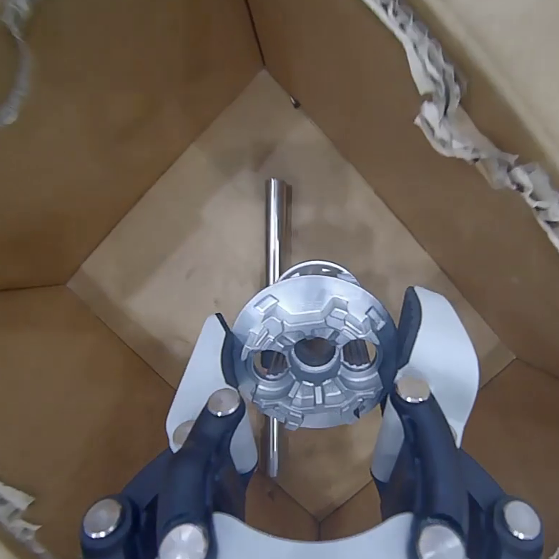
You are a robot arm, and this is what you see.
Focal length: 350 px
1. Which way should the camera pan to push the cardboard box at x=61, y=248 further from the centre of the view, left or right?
Right
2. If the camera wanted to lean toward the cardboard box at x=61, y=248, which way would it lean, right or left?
Left
